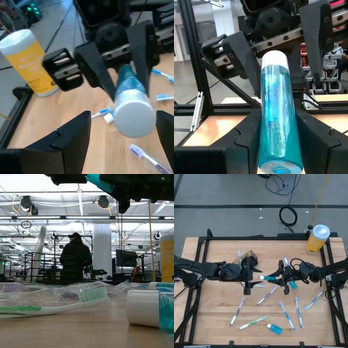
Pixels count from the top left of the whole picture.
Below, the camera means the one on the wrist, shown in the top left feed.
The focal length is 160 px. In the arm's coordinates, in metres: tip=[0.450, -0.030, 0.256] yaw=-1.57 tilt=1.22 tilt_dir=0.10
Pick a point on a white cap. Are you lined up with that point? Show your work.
White cap: pixel (133, 113)
Going straight down, the gripper lands at: (122, 115)
Offset right in the picture ~ 0.009 m
Offset up in the picture ~ -0.016 m
Picture right, in the arm's axes = (cos(yaw), sin(yaw)) = (cos(-1.57), sin(-1.57)) = (0.001, -1.000)
Picture up, in the arm's axes = (-sin(yaw), cos(yaw)) = (1.000, 0.001)
Move = offset right * picture right + offset up * picture up = 0.009 * (0.001, -1.000) + (-0.016) * (1.000, 0.001) = (-0.016, -0.009) m
Target = tip + move = (0.450, -0.030) + (-0.016, -0.009) = (0.434, -0.039) m
Length of the move = sqrt((-0.016)**2 + (-0.009)**2) = 0.018 m
Lined up (within 0.02 m)? 0.018 < 0.02, so yes
